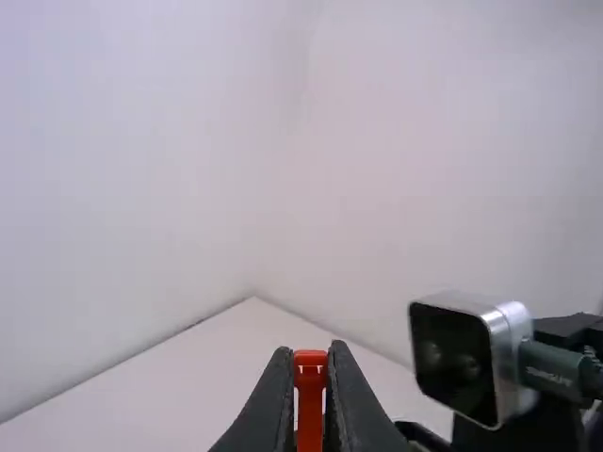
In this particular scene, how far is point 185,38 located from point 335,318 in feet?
2.35

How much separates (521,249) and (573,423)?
755mm

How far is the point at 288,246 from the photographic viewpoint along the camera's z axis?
3.265 feet

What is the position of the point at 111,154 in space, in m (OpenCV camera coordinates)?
(-0.292, -0.110, 0.539)

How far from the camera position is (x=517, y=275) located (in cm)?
78.7

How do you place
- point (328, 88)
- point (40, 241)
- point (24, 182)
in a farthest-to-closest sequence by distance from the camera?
point (328, 88) → point (40, 241) → point (24, 182)

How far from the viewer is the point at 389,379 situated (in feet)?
2.75

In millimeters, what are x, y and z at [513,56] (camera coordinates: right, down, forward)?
(415, -353, 744)

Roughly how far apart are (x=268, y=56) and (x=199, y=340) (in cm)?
63.6

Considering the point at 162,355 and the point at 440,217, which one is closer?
the point at 162,355

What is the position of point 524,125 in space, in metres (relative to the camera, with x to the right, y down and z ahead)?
(0.441, -0.214, 0.749)

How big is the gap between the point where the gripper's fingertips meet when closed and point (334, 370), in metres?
0.02

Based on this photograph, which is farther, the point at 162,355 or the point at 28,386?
the point at 162,355

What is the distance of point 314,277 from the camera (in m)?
0.98

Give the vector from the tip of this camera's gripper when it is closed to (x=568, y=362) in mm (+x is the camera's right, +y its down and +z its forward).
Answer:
(82, 8, 22)

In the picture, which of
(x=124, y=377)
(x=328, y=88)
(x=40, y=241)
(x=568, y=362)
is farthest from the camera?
(x=328, y=88)

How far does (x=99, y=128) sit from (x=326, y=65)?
0.57 metres

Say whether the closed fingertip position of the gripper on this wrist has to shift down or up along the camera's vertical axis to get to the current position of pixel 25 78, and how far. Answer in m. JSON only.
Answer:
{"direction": "up", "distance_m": 0.207}

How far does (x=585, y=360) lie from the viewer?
0.384 feet

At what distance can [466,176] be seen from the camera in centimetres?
80.3

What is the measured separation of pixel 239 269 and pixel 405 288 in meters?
0.42

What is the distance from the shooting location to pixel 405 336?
899mm

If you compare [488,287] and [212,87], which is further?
[488,287]

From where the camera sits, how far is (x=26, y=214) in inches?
18.00

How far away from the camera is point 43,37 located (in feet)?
1.38

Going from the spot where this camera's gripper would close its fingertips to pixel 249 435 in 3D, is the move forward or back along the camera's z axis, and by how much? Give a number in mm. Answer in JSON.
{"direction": "back", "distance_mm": 40}

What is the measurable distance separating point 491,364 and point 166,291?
2.317 feet
